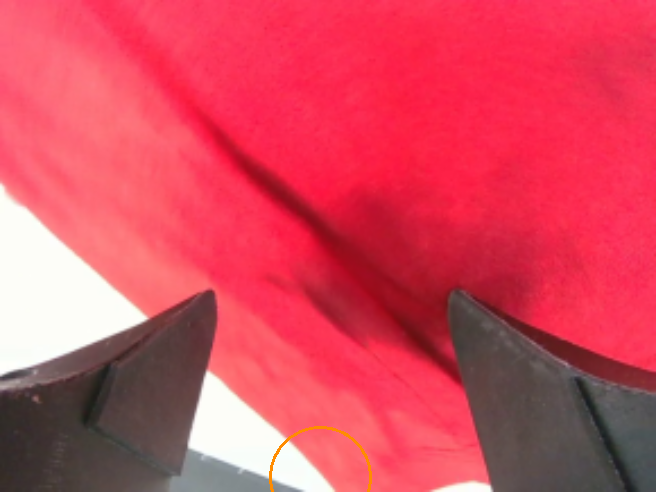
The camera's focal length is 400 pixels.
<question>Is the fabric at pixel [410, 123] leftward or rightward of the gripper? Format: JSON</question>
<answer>{"result": "right"}</answer>
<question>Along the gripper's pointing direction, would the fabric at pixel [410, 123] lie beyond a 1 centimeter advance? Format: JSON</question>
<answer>{"result": true}</answer>
